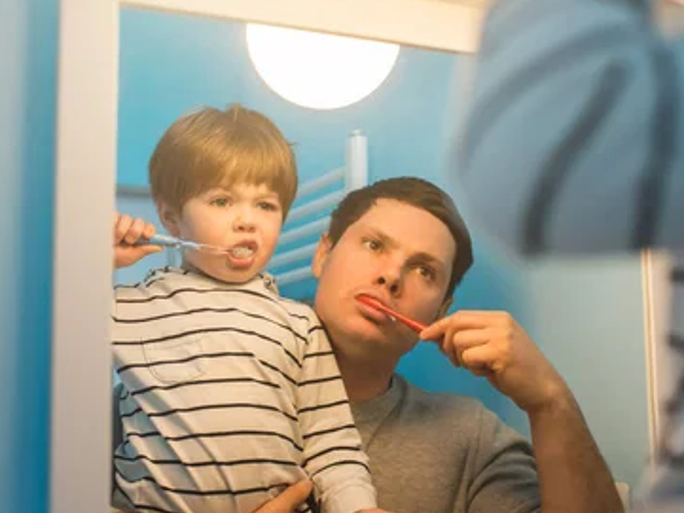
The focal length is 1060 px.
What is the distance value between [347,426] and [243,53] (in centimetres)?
33

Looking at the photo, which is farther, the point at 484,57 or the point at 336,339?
the point at 336,339

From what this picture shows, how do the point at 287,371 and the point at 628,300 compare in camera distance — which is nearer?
the point at 287,371

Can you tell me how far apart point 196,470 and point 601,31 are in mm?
552

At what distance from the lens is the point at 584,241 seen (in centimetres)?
36

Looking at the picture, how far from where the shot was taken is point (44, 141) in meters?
0.87

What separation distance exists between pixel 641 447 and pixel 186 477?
45cm

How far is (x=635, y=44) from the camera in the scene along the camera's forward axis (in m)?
0.36

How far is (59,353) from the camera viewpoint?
0.82 m

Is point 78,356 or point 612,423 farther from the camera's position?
point 612,423

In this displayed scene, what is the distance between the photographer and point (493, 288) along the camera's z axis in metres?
0.97

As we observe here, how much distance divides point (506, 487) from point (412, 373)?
13cm

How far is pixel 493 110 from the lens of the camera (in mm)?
375

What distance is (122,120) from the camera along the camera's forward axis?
865 millimetres

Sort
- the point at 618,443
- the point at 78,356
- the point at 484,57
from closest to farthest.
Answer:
the point at 484,57
the point at 78,356
the point at 618,443

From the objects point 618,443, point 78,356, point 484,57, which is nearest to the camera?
point 484,57

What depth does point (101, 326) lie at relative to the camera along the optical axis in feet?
2.72

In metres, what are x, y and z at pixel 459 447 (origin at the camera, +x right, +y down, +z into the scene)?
(0.10, 0.17, 0.94)

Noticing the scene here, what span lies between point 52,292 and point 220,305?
130 millimetres

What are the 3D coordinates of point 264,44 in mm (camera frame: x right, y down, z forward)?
(-66, -182, 915)

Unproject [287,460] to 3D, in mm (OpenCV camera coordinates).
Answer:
(-44, 164, 854)

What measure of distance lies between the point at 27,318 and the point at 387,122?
350 millimetres

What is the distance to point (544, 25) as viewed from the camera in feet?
1.23
